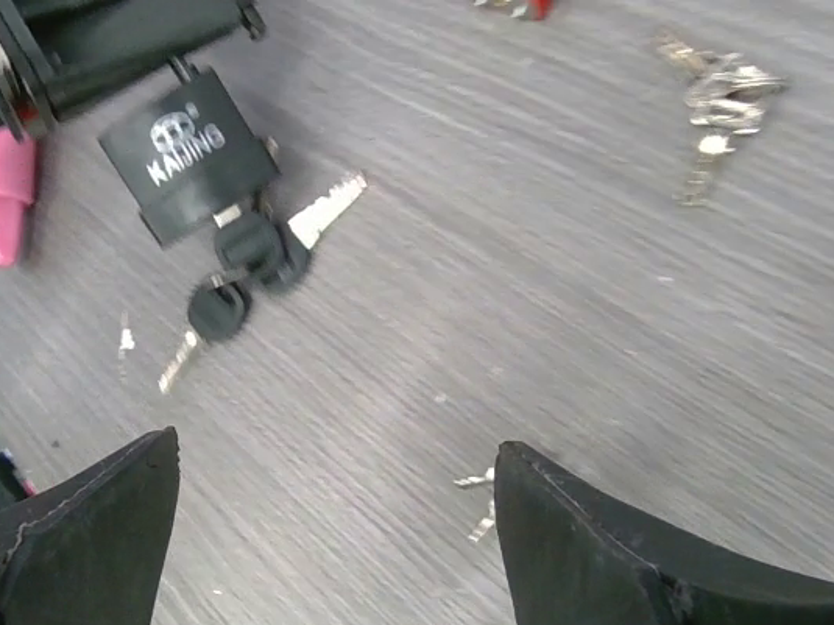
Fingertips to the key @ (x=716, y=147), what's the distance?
About 6.5 inches

